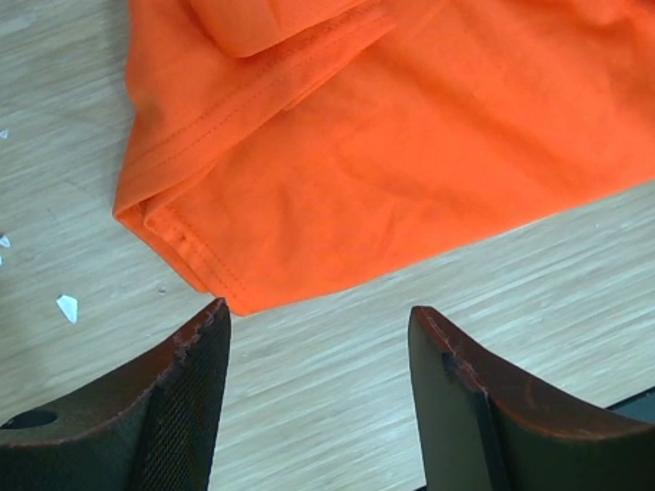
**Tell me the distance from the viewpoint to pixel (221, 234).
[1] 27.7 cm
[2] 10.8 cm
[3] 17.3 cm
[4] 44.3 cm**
1

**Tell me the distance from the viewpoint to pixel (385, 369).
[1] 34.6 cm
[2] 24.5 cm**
1

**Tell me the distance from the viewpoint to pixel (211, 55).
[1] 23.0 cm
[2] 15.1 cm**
1

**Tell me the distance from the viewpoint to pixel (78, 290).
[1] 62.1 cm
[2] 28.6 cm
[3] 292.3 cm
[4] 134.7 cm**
2

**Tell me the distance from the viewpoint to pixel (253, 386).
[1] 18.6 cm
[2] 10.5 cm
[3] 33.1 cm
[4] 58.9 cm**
3

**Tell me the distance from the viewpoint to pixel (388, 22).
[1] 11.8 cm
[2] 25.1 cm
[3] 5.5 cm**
2

